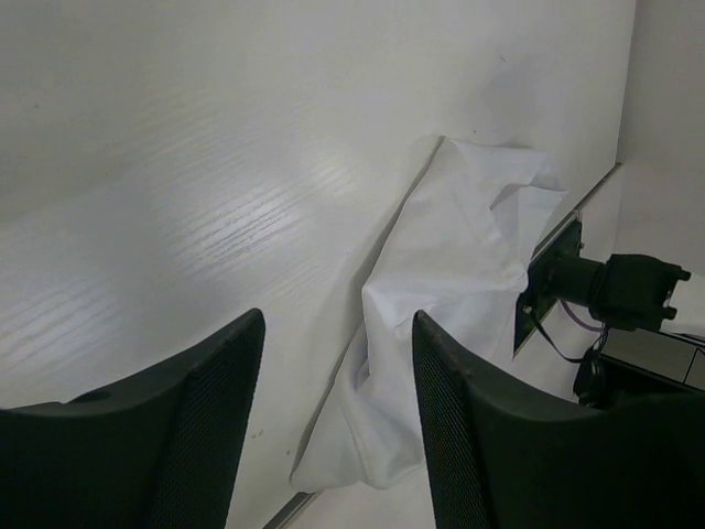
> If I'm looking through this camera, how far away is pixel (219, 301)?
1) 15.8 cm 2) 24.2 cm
2)
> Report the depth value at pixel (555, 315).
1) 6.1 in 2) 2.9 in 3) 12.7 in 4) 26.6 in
4)
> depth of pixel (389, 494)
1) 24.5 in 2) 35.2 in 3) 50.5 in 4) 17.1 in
4)
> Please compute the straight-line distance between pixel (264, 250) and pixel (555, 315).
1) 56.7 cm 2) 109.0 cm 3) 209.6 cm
1)
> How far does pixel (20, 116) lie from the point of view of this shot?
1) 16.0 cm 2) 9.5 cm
1)
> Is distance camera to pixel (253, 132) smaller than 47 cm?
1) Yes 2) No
1)
